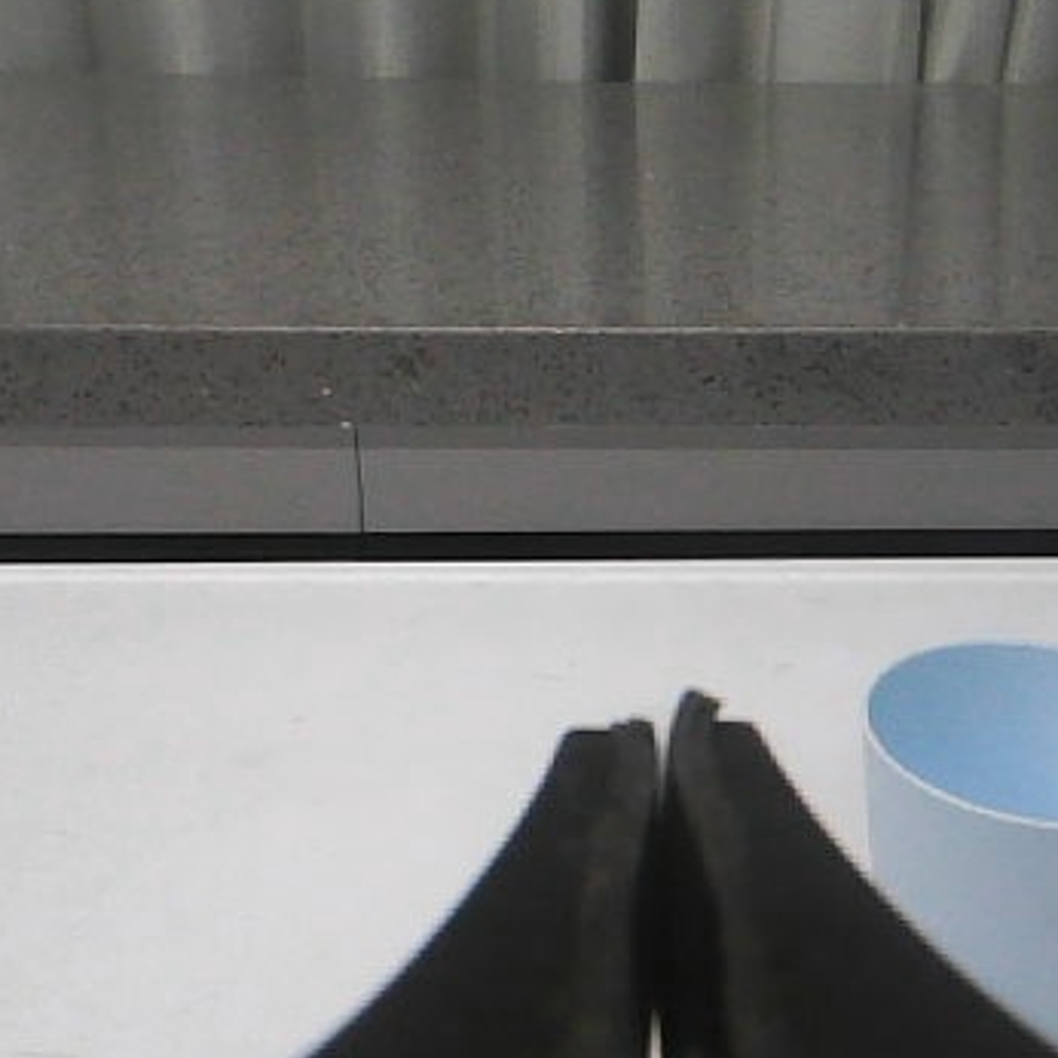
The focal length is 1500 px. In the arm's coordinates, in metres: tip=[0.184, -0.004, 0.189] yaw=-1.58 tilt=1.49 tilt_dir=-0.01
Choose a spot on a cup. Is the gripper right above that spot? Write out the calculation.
Cup: pixel (1038, 842)
Where the gripper would land: below the picture
Error right in the picture ≈ 0.085 m
Error up in the picture ≈ 0.158 m
Picture right, in the arm's axes = (cos(yaw), sin(yaw)) = (cos(-1.58), sin(-1.58)) = (-0.009, -1.000)
Picture up, in the arm's axes = (-sin(yaw), cos(yaw)) = (1.000, -0.009)
Move = error right × picture right + error up × picture up = 0.085 × (-0.009, -1.000) + 0.158 × (1.000, -0.009) = (0.157, -0.086) m
Goal = tip + move = (0.184, -0.004) + (0.157, -0.086) = (0.341, -0.090) m
Length of the move = √(0.157² + (-0.086)²) = 0.179 m
Lined up (within 0.02 m)? 0.179 ≥ 0.02, so no
